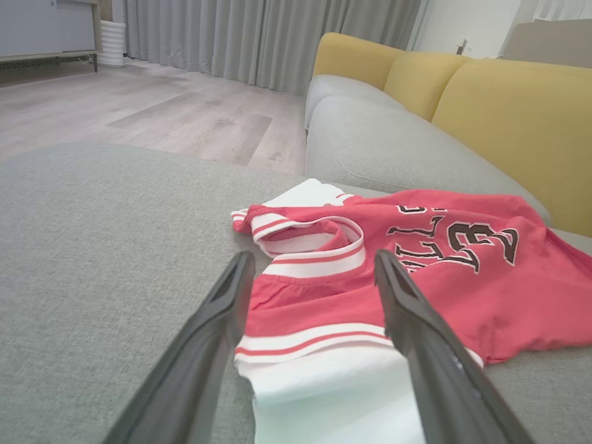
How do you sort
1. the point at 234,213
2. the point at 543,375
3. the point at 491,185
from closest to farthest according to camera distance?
the point at 543,375 → the point at 234,213 → the point at 491,185

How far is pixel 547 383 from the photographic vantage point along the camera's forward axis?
191mm

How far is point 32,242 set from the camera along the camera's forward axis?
0.754ft

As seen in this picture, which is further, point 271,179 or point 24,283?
point 271,179

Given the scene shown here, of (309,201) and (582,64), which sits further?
(582,64)

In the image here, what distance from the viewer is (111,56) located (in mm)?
2735

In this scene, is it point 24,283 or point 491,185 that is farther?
point 491,185

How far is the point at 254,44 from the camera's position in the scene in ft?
11.010

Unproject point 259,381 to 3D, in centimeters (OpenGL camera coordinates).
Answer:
(-1.9, -8.3, -15.4)

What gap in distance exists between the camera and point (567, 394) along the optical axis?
0.186 meters

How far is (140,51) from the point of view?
11.244 feet

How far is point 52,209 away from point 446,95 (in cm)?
165.3

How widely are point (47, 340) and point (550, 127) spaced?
43.10 inches

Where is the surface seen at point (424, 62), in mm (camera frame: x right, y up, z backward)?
(789, 980, -1827)

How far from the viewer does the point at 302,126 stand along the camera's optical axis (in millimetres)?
2310

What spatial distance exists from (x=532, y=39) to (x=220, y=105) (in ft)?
6.454

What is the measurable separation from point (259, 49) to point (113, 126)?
94.26 inches

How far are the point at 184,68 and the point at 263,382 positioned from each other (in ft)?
13.107

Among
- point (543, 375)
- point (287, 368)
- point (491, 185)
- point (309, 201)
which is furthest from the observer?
point (491, 185)

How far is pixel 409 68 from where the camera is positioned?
2.077 meters

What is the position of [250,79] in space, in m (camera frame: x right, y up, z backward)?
(-0.510, 1.620, -3.522)

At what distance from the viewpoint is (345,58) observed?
2.591 m

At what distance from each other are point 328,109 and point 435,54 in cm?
106.5
